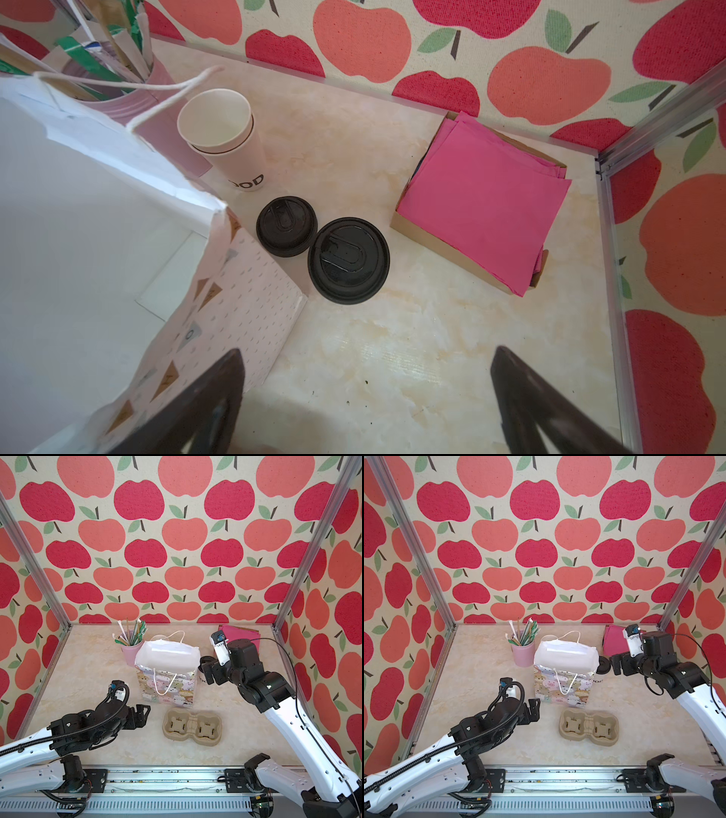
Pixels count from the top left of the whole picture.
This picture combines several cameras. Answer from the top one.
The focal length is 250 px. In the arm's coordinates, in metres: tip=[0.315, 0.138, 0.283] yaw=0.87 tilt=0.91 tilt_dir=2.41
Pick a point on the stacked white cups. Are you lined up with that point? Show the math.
Stacked white cups: at (231, 158)
Spot straight below the gripper: (357, 349)
Offset right in the image ≈ -0.165 m
Offset up in the image ≈ 0.209 m
Image right, in the arm's axes = (cos(yaw), sin(yaw)) = (cos(0.87), sin(0.87)) = (0.645, 0.764)
Image up, in the arm's axes = (-sin(yaw), cos(yaw)) = (-0.764, 0.645)
Move = offset right × image right + offset up × image up = -0.165 × (0.645, 0.764) + 0.209 × (-0.764, 0.645) = (-0.266, 0.009) m
Target = tip + move = (0.315, 0.138) + (-0.266, 0.009) = (0.049, 0.147) m
Distance to move = √((-0.266)² + 0.009²) = 0.266 m
Lined up (within 0.02 m)? 0.266 ≥ 0.02, so no
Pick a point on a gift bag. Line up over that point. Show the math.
Gift bag: at (235, 307)
Spot straight below the gripper: (357, 349)
Offset right in the image ≈ -0.087 m
Offset up in the image ≈ 0.029 m
Image right, in the arm's axes = (cos(yaw), sin(yaw)) = (cos(0.87), sin(0.87)) = (0.645, 0.764)
Image up, in the arm's axes = (-sin(yaw), cos(yaw)) = (-0.764, 0.645)
Move = offset right × image right + offset up × image up = -0.087 × (0.645, 0.764) + 0.029 × (-0.764, 0.645) = (-0.078, -0.048) m
Target = tip + move = (0.315, 0.138) + (-0.078, -0.048) = (0.237, 0.090) m
Distance to move = √((-0.078)² + (-0.048)²) = 0.092 m
Already lined up (within 0.02 m)? 0.092 ≥ 0.02, so no
